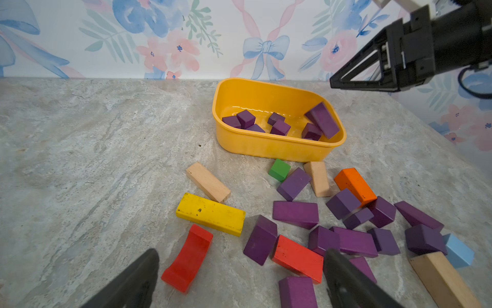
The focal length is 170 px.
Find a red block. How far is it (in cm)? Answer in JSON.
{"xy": [180, 274], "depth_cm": 17.7}
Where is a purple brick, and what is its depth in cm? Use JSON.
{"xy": [298, 180], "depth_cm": 29.1}
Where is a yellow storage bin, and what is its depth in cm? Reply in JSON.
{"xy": [264, 98], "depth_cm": 39.4}
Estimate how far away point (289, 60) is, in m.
0.545
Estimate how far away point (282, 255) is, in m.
0.213
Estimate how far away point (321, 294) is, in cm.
20.8
